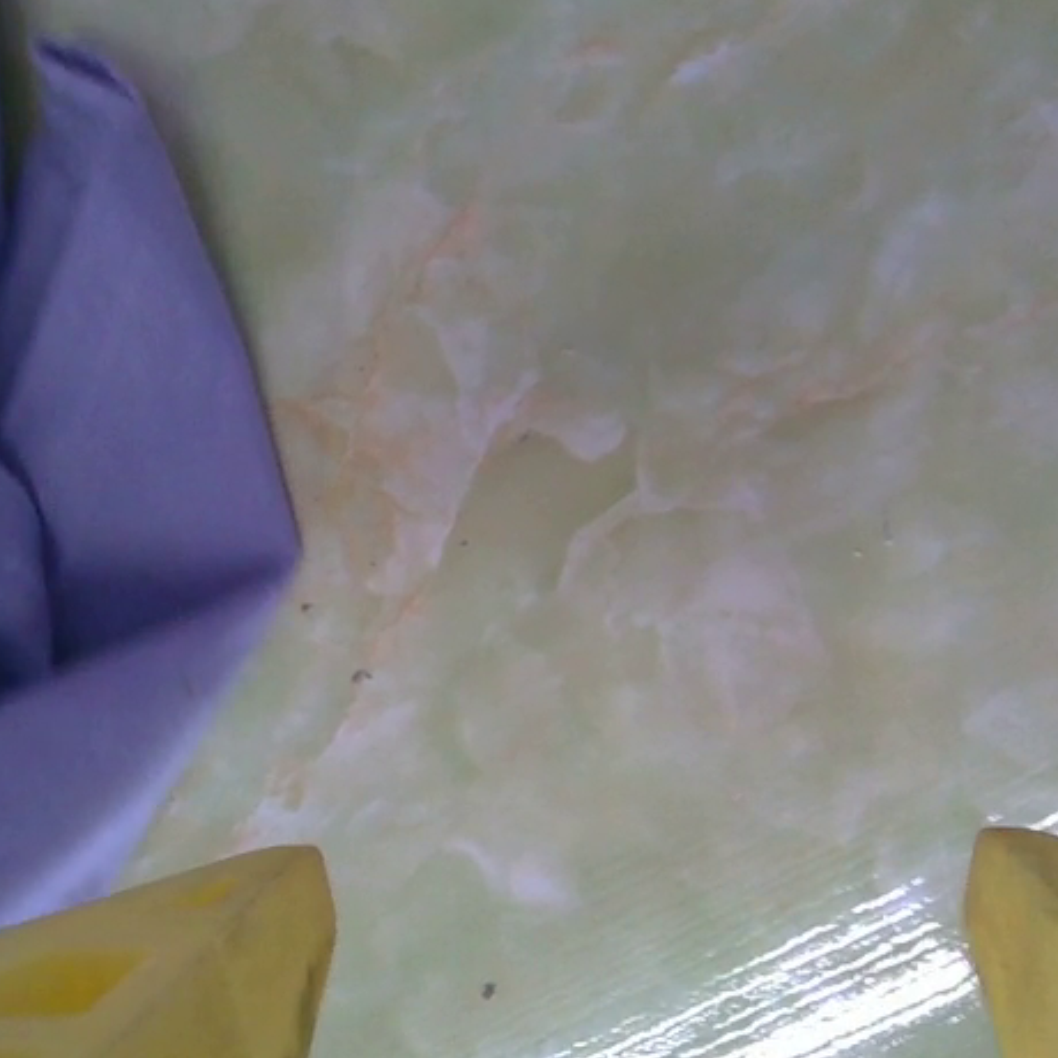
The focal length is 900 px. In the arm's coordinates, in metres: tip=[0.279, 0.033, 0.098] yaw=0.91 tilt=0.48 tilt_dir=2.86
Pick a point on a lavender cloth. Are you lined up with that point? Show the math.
Lavender cloth: pixel (97, 539)
Where the gripper would land: (729, 714)
Offset right in the image ≈ -0.135 m
Offset up in the image ≈ 0.038 m
Image right, in the arm's axes = (cos(yaw), sin(yaw)) = (cos(0.91), sin(0.91)) = (0.614, 0.790)
Image up, in the arm's axes = (-sin(yaw), cos(yaw)) = (-0.790, 0.614)
Move = offset right × image right + offset up × image up = -0.135 × (0.614, 0.790) + 0.038 × (-0.790, 0.614) = (-0.113, -0.083) m
Goal = tip + move = (0.279, 0.033) + (-0.113, -0.083) = (0.166, -0.050) m
Distance to move = √((-0.113)² + (-0.083)²) = 0.140 m
Lined up (within 0.02 m)? 0.140 ≥ 0.02, so no
